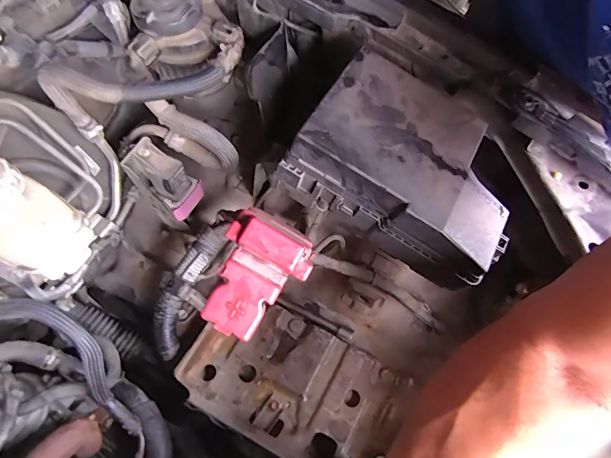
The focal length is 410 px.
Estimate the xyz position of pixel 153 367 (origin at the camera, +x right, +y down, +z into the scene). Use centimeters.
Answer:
(-22.4, 20.6, 62.4)

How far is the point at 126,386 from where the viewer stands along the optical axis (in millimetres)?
519

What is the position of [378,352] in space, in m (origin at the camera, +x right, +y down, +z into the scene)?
(0.099, 0.166, 0.540)

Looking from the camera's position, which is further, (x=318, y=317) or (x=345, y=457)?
(x=318, y=317)

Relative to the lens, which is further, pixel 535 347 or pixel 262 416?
pixel 262 416

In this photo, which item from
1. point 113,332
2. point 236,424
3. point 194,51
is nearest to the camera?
point 194,51

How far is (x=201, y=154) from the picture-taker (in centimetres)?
50.6

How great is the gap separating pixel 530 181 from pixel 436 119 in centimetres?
11.5

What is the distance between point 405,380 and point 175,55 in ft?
1.53

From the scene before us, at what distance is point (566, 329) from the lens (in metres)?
0.25

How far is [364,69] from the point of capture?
38.7 cm

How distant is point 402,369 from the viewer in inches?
20.67

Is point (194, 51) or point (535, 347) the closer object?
point (535, 347)

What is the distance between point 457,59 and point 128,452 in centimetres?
60.5

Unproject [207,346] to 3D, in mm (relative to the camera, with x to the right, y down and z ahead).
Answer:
(-123, 150, 531)

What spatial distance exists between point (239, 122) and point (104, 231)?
23.0 centimetres

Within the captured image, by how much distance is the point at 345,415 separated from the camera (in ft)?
1.61

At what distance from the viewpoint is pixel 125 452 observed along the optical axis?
0.54 meters

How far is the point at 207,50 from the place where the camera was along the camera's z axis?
44.3 centimetres

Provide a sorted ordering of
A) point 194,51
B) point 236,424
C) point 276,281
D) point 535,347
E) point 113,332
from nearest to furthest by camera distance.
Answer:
point 535,347 < point 276,281 < point 194,51 < point 236,424 < point 113,332

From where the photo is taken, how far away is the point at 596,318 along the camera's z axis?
23.4 cm

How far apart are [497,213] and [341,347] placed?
0.27 meters

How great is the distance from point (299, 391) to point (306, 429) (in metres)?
0.04
